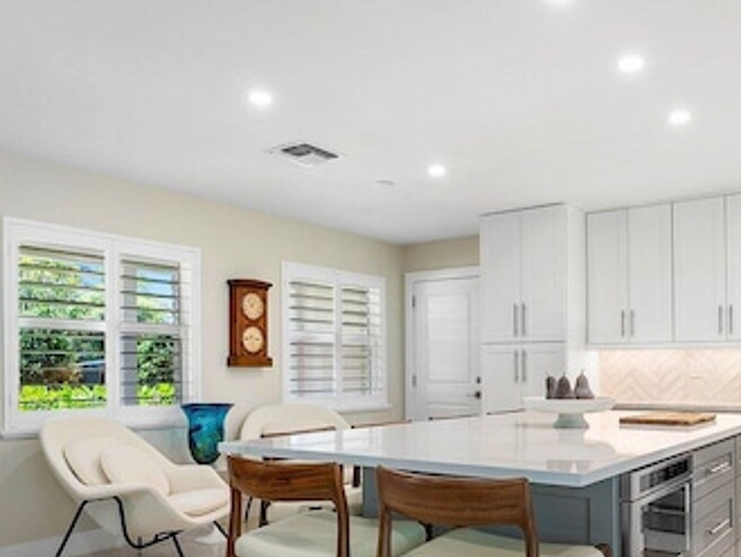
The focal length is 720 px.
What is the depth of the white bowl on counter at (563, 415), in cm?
298.8
